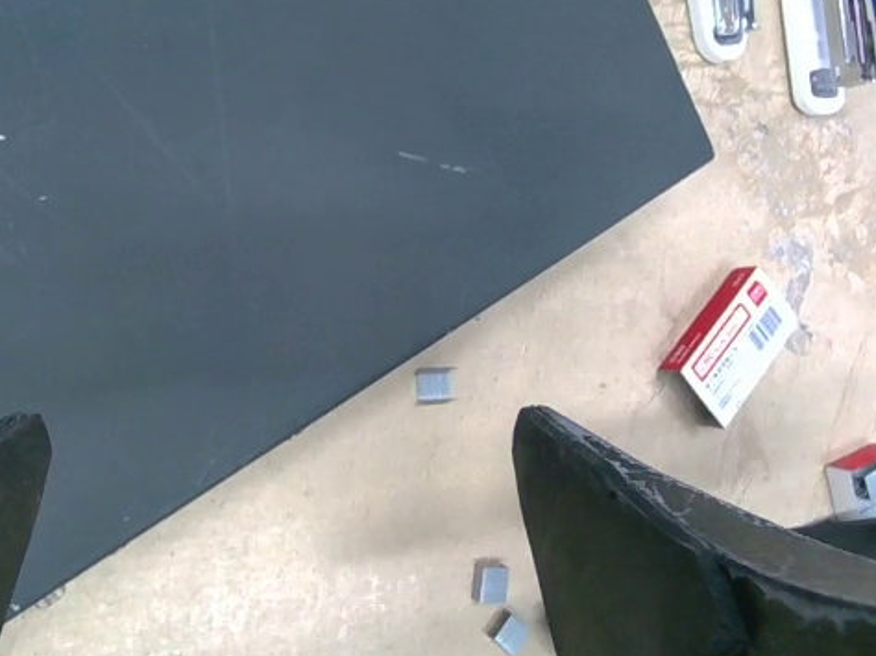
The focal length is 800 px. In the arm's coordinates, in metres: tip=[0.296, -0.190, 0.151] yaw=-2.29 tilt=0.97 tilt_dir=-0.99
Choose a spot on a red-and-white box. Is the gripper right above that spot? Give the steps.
Red-and-white box: at (732, 342)
Where the gripper would land: (178, 399)
Gap right in the picture ≈ 0.256 m
Gap up in the picture ≈ 0.021 m
Picture right, in the arm's axes = (cos(yaw), sin(yaw)) = (cos(-2.29), sin(-2.29)) = (-0.659, -0.752)
Picture up, in the arm's axes = (-sin(yaw), cos(yaw)) = (0.752, -0.659)
Move = gap right × picture right + gap up × picture up = 0.256 × (-0.659, -0.752) + 0.021 × (0.752, -0.659) = (-0.153, -0.206) m
Target = tip + move = (0.296, -0.190) + (-0.153, -0.206) = (0.143, -0.396) m
Length of the move = √((-0.153)² + (-0.206)²) = 0.257 m
Lined up (within 0.02 m)? 0.257 ≥ 0.02, so no
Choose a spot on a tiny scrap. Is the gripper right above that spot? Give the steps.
Tiny scrap: at (433, 379)
Where the gripper would land: (178, 399)
Gap right in the picture ≈ 0.109 m
Gap up in the picture ≈ 0.004 m
Picture right, in the arm's axes = (cos(yaw), sin(yaw)) = (cos(-2.29), sin(-2.29)) = (-0.659, -0.752)
Picture up, in the arm's axes = (-sin(yaw), cos(yaw)) = (0.752, -0.659)
Move = gap right × picture right + gap up × picture up = 0.109 × (-0.659, -0.752) + 0.004 × (0.752, -0.659) = (-0.069, -0.085) m
Target = tip + move = (0.296, -0.190) + (-0.069, -0.085) = (0.227, -0.275) m
Length of the move = √((-0.069)² + (-0.085)²) = 0.109 m
Lined up (within 0.02 m)? 0.109 ≥ 0.02, so no
